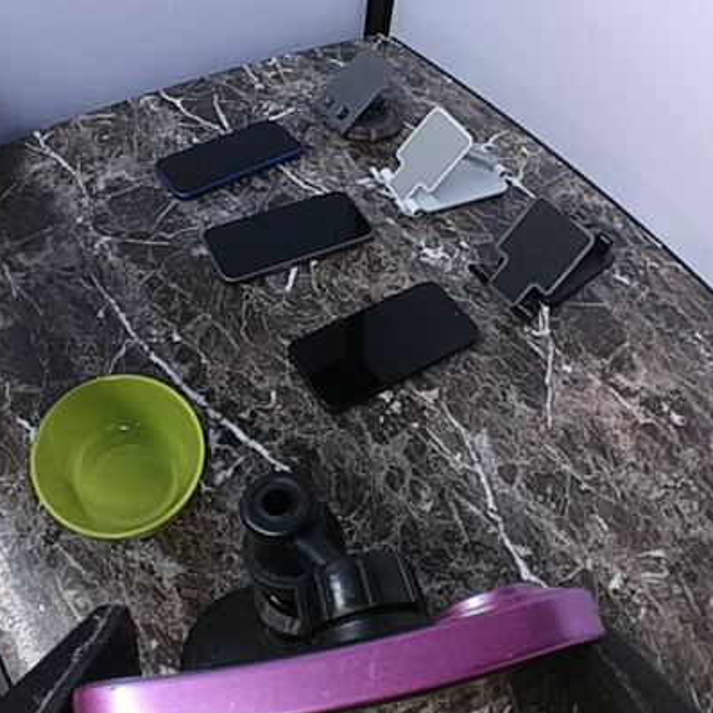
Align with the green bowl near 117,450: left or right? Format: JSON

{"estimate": "left"}

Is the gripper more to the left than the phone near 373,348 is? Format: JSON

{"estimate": true}

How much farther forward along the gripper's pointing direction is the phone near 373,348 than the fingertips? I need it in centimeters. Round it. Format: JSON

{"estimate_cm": 37}

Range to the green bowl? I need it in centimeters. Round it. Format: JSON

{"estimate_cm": 40}

